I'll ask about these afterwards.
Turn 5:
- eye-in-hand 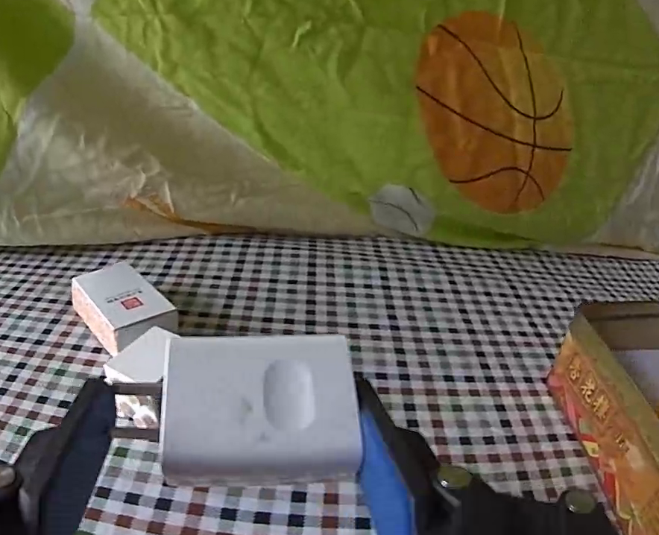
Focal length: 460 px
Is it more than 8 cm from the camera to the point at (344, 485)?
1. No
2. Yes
2.
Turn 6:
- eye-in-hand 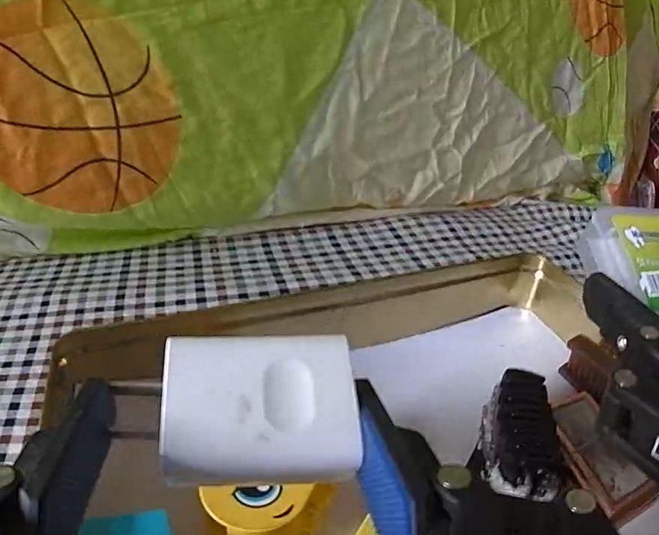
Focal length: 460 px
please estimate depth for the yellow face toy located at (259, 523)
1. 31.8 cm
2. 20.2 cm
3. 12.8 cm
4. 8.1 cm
3.
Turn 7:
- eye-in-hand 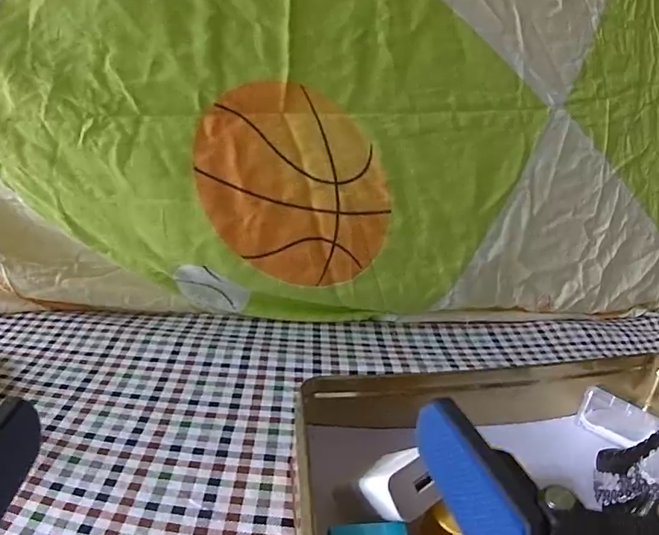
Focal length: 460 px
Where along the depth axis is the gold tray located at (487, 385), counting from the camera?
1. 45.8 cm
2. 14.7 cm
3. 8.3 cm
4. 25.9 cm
4.
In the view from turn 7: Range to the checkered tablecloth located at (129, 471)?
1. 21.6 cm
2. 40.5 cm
1.
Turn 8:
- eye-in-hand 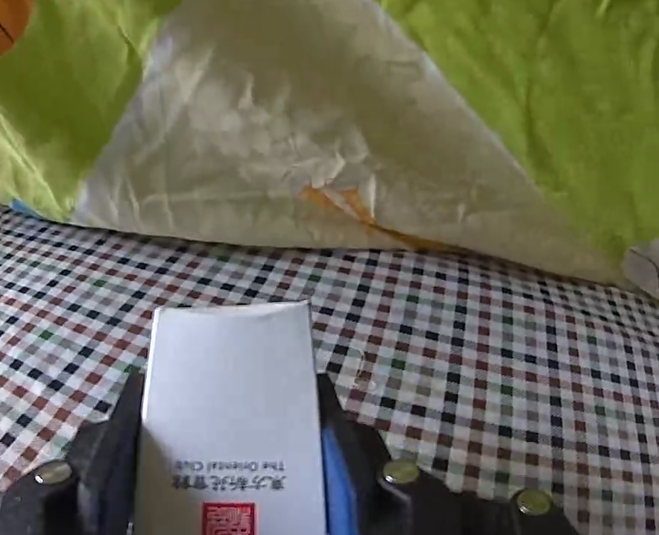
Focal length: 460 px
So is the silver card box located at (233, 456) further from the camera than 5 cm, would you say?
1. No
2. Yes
2.
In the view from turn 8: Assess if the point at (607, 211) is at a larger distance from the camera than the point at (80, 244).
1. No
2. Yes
1.
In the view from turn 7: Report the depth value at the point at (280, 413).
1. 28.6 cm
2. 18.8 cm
1.
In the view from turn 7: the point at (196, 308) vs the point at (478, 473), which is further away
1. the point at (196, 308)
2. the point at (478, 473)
1.
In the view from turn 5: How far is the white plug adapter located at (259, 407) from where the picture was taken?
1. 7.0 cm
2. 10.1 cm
2.
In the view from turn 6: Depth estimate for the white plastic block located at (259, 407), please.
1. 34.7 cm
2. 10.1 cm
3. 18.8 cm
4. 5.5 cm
2.
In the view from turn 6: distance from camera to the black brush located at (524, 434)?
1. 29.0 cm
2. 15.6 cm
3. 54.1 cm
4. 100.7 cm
2.
